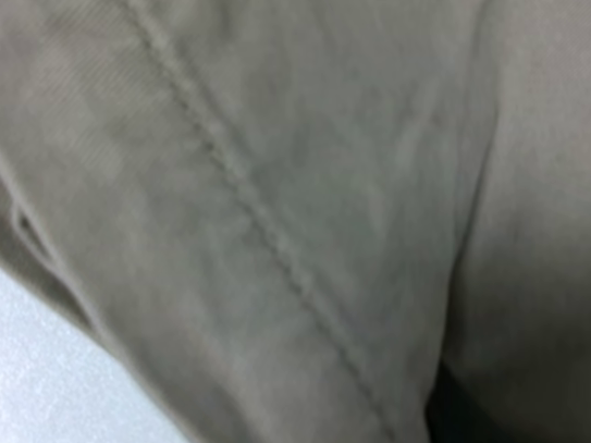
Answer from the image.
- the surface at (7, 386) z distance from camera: 134 mm.
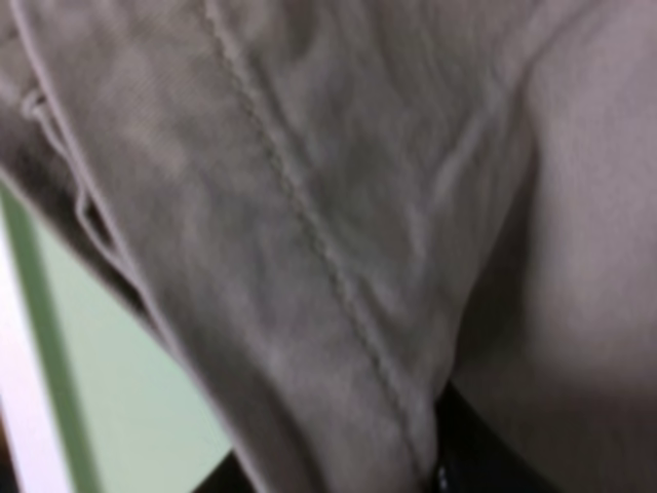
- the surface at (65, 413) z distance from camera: 265 mm.
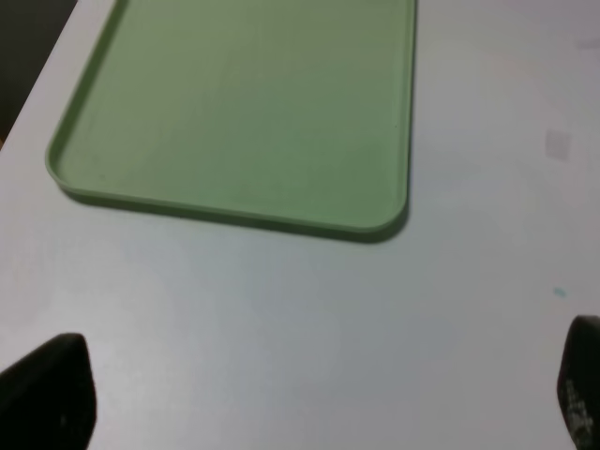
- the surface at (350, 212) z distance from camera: 414 mm.
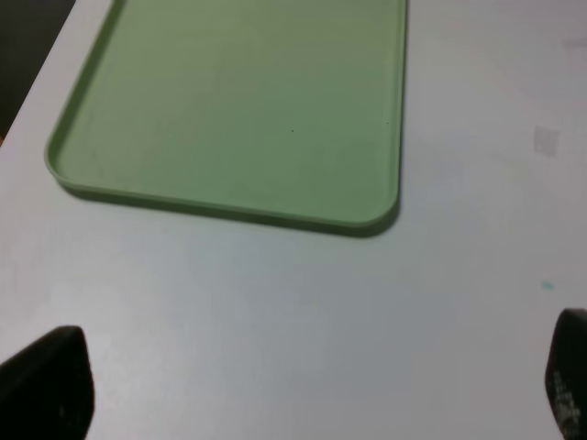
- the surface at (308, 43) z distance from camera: 508 mm.
